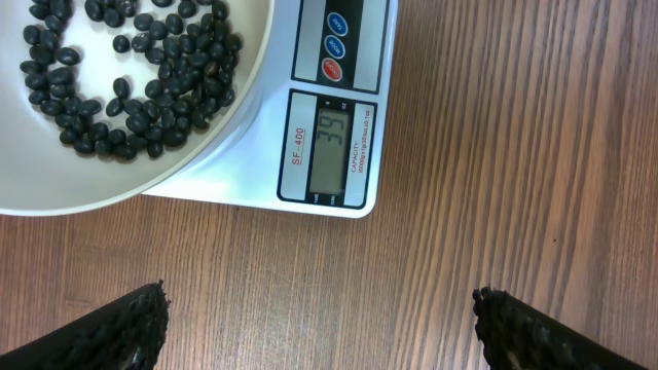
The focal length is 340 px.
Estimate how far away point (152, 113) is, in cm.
17.0
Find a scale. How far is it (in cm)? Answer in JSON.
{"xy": [293, 162], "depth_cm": 20.1}
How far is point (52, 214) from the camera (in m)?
0.11
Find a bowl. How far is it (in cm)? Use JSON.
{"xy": [58, 181], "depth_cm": 15.0}
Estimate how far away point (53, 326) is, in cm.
21.4
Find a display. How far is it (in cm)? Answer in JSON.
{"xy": [327, 176], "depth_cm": 20.5}
